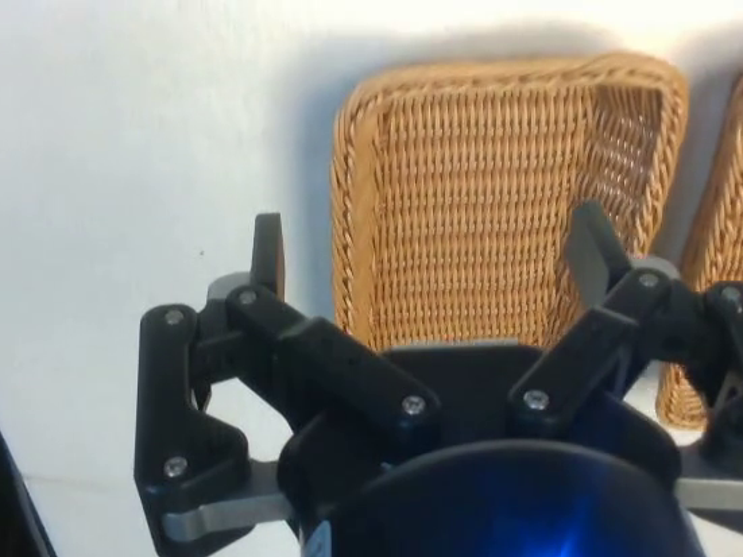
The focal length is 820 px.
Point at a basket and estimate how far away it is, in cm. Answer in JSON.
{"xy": [465, 162], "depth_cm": 52.1}
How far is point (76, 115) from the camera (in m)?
0.490
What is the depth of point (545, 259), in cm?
57.9
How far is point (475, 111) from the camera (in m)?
0.499
